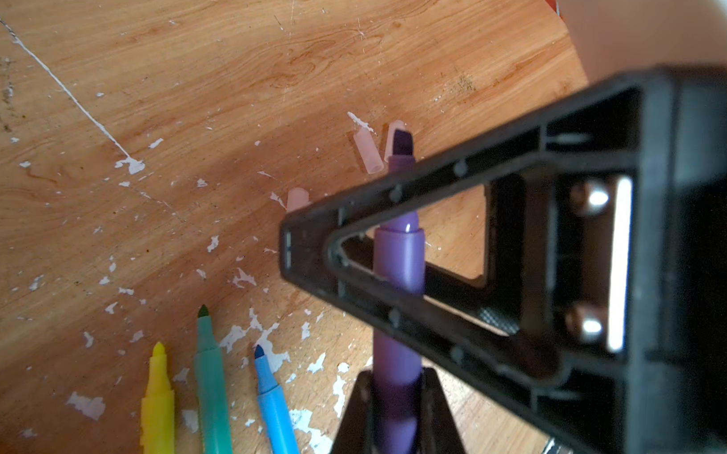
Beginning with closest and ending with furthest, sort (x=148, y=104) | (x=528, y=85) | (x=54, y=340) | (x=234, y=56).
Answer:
(x=54, y=340), (x=148, y=104), (x=234, y=56), (x=528, y=85)

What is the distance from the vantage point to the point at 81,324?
19.3 centimetres

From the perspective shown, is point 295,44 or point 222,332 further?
point 295,44

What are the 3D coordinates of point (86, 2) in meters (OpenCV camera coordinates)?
(-0.219, -0.168, 0.254)

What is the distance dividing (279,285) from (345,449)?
0.544 feet

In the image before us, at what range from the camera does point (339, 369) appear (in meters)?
0.213

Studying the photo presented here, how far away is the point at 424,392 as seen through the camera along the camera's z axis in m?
0.080

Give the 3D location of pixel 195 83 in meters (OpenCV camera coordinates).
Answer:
(-0.135, -0.110, 0.254)

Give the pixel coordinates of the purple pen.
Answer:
[399,264]

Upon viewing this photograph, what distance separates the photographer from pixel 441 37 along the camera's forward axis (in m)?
0.340

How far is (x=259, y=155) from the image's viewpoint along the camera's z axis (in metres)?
0.248

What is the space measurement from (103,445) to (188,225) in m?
0.121

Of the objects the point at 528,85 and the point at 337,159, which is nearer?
the point at 337,159

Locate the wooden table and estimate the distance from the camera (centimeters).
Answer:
(189, 97), 24.9 centimeters

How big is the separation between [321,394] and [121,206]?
179mm

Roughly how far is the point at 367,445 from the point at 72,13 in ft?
1.152

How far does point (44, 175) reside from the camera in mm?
212

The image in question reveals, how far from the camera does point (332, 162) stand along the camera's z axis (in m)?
0.260

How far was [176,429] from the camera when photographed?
188 mm
